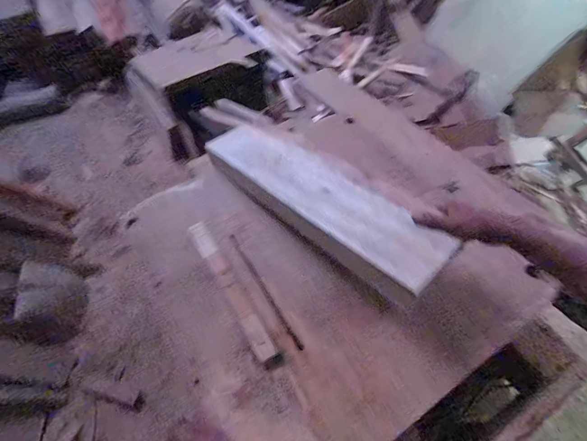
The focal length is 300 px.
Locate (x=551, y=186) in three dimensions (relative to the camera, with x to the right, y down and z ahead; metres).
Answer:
(1.485, -0.194, 1.742)

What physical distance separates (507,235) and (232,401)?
555mm

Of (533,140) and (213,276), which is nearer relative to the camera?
(213,276)

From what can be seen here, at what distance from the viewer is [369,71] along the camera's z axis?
2141mm

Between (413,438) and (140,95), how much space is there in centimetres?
219.4

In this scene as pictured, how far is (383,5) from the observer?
198.5 cm

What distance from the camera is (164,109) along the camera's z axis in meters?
1.913

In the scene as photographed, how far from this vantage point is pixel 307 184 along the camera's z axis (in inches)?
26.32

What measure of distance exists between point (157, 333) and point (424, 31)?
235.8 cm

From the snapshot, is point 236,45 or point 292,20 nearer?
point 236,45

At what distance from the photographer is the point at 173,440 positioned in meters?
0.476

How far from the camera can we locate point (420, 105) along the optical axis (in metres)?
2.066

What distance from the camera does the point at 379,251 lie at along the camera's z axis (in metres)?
0.532

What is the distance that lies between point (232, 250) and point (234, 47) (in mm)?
1746

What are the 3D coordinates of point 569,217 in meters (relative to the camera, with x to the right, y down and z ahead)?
(1.549, -0.019, 1.698)

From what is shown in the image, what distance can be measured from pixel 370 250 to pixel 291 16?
2409 millimetres

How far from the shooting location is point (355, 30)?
2113mm

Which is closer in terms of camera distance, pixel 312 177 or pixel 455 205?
pixel 312 177

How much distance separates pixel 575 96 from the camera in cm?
202.1

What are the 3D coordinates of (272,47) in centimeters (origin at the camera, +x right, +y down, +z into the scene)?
(-14.2, -119.1, 208.2)

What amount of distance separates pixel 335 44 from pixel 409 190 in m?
1.696

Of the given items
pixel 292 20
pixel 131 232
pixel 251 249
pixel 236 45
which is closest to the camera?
pixel 251 249

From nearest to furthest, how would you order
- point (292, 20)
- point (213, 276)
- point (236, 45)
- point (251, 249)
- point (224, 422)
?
1. point (224, 422)
2. point (213, 276)
3. point (251, 249)
4. point (236, 45)
5. point (292, 20)
